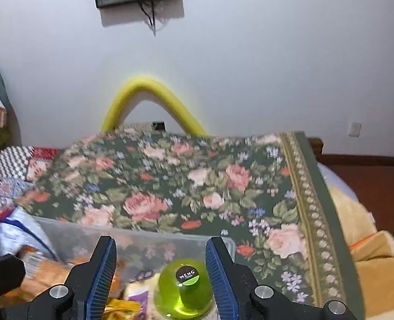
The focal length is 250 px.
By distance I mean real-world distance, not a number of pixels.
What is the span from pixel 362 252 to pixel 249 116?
1175 millimetres

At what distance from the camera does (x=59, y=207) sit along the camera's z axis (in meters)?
0.35

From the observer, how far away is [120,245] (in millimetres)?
235

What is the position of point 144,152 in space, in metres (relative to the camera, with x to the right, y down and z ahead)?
(-0.121, -0.018, 0.573)

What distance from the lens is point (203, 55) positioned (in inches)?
47.28

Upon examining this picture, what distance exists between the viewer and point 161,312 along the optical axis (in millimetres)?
171

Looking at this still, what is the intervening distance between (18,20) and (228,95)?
1298 millimetres

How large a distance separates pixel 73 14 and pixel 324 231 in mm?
1400

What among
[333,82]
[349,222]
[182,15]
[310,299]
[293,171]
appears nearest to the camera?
[310,299]

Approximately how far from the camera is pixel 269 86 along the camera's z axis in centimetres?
127.6

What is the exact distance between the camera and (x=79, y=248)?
250 mm

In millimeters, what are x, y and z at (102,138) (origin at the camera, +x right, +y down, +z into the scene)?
(-239, -57, 616)

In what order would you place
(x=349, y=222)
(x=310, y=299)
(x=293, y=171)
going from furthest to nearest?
(x=293, y=171) > (x=349, y=222) > (x=310, y=299)

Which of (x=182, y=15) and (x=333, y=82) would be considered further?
(x=333, y=82)

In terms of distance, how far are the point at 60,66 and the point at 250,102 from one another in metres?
1.07

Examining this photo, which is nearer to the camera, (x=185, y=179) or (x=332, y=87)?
(x=185, y=179)

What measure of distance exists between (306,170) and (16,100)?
5.390 ft

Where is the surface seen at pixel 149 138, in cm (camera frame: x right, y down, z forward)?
(-12.1, -5.5, 63.9)

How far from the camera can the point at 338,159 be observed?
1.48m

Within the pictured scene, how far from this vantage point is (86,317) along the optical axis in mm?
60

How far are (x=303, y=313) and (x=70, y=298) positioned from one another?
7.6 centimetres

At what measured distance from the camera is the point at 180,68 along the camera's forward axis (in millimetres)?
1238

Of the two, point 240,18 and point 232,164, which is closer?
point 232,164
